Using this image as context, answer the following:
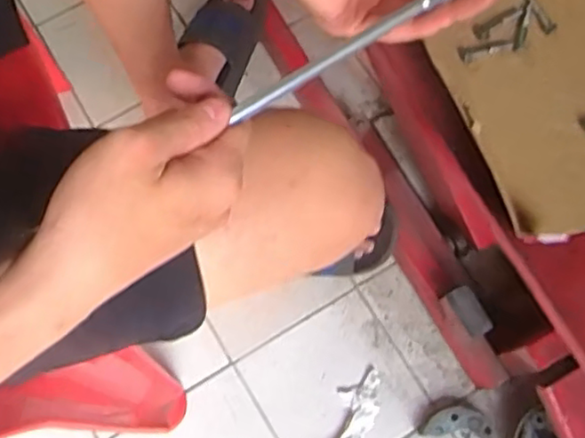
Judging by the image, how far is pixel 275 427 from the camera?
842mm

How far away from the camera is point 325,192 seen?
15.71 inches

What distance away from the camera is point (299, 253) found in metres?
0.405

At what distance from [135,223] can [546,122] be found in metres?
0.315

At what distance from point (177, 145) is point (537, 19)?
321 mm

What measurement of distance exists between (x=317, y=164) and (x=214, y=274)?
3.58 inches

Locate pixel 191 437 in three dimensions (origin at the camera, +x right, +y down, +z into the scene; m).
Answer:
(-0.129, 0.280, 0.837)

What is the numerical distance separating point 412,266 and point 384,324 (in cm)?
9.7

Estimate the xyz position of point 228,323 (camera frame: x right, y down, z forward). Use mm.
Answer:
(-83, 137, 858)

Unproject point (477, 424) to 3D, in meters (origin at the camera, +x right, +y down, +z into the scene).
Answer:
(0.229, 0.255, 0.822)

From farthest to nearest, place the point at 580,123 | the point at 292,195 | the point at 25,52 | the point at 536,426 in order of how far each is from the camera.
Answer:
1. the point at 536,426
2. the point at 25,52
3. the point at 580,123
4. the point at 292,195

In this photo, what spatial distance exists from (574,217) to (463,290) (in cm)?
35.0

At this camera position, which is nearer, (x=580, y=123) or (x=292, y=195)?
(x=292, y=195)

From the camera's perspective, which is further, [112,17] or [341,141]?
[112,17]

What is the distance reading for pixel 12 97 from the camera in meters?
0.557

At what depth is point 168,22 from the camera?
0.750 meters

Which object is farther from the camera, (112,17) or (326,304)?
(326,304)

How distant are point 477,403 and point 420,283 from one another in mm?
167

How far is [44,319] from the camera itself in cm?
25.9

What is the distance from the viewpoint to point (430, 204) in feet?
2.889

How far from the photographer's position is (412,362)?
86.3cm

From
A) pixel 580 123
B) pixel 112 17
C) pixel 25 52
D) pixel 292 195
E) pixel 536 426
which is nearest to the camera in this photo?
pixel 292 195

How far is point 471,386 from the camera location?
85.1 centimetres
